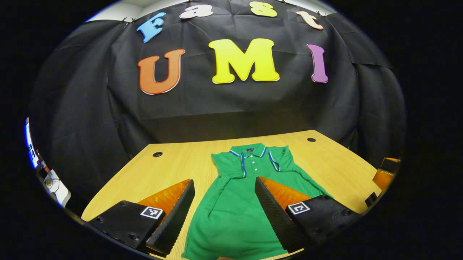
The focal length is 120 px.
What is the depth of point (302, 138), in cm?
58.2
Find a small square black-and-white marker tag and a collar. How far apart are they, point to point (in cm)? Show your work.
Small square black-and-white marker tag: at (298, 208), depth ≈ 5.5 cm
Collar: at (259, 147), depth ≈ 54.3 cm
Gap in the image plane ≈ 9.3 cm
Depth gap = 54.3 - 5.5 = 48.8 cm
Total distance = sqrt(gap in the image plane^2 + depth gap^2) = sqrt(9.3^2 + 48.8^2) = 49.7 cm
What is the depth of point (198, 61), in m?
0.47
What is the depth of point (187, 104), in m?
0.55
